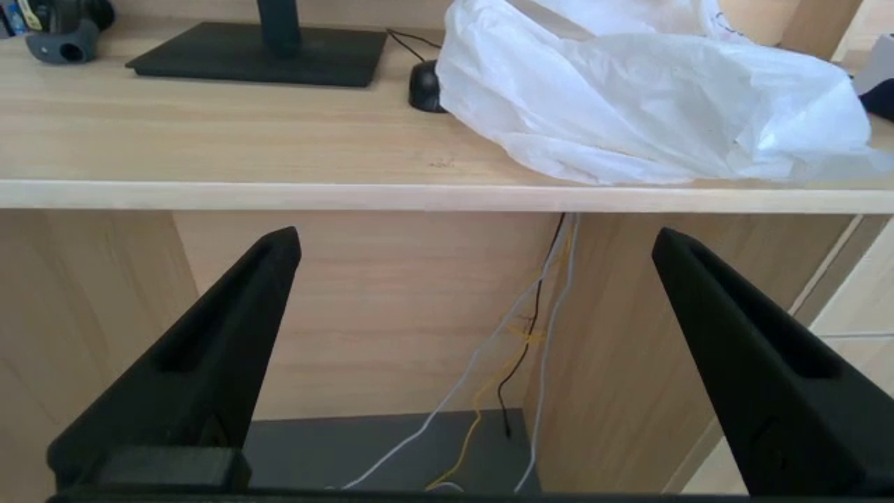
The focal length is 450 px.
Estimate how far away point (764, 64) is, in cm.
20.7
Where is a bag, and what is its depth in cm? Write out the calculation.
Location: (622, 91)
Edge pixels: (442, 92), (854, 92)
Size in pixels = 854 − 442 = 412 px
Actual size ≈ 24.1 cm
Distance = focal length × actual size / size in pixels = 450 × 24.1 / 412 = 26.3 cm
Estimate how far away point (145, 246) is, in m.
0.702
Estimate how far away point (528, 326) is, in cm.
103.0
